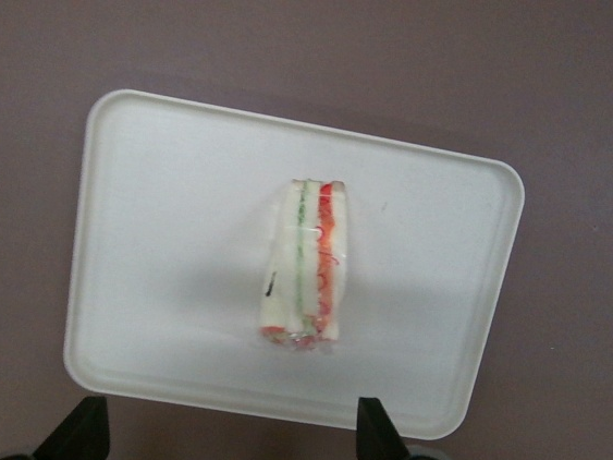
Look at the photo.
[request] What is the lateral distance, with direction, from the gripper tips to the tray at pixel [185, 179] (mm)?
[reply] Around 57 millimeters to the left.
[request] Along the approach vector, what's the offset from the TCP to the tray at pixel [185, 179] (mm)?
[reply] That'd be 218 millimeters.
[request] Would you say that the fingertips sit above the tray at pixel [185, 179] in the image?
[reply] No.
